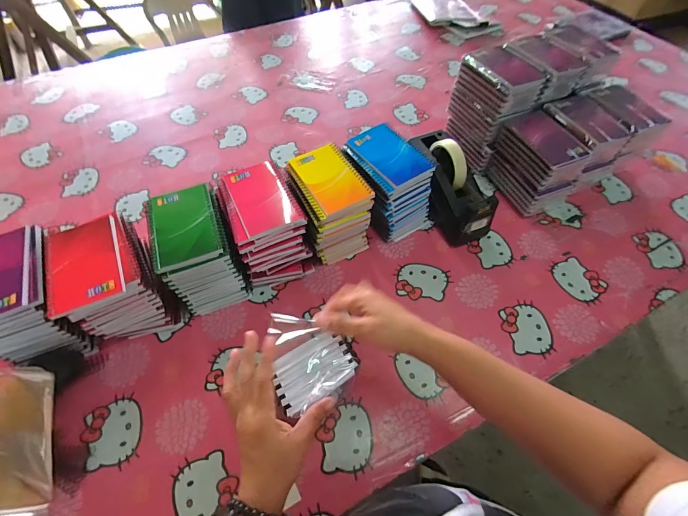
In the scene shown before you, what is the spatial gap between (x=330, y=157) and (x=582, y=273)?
47.2 cm

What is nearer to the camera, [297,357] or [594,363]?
[297,357]

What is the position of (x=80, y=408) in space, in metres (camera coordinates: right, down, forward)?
(-0.360, 0.206, 0.458)

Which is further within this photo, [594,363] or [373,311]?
[594,363]

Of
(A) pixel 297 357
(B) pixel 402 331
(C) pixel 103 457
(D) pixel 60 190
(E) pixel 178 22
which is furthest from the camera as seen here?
(E) pixel 178 22

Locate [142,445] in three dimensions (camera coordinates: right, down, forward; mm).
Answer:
(-262, 244, 436)

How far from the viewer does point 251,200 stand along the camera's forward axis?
0.499m

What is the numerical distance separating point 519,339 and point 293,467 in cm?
38.4

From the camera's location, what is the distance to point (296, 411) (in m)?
0.341

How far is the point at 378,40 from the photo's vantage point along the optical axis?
1024mm

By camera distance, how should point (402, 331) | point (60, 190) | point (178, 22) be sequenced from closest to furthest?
point (402, 331) < point (60, 190) < point (178, 22)

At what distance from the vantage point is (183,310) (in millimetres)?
524

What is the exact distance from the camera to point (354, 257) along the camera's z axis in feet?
1.945

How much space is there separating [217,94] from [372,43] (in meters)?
0.491

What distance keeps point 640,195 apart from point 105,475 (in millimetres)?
1002

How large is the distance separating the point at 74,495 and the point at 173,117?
74.5 cm

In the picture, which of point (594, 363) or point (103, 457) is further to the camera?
point (594, 363)

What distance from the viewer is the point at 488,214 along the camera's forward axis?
0.558 m

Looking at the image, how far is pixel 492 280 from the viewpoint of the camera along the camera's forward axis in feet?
1.860

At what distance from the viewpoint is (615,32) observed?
105.6 centimetres

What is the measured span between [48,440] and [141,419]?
9.5 cm

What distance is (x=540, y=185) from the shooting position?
23.33 inches

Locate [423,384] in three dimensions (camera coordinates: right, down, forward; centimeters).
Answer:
(11.4, 18.1, 48.0)
